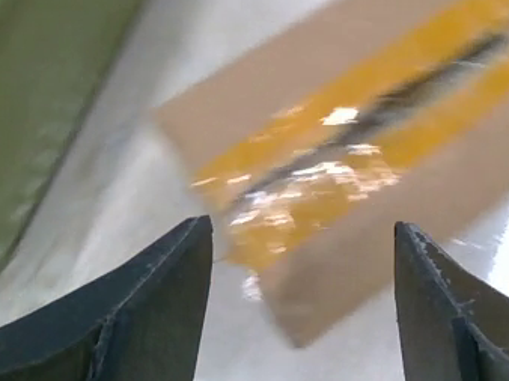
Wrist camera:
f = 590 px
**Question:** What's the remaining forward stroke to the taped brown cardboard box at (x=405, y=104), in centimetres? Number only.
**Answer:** 9.3

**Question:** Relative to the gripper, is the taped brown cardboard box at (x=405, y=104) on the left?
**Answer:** no

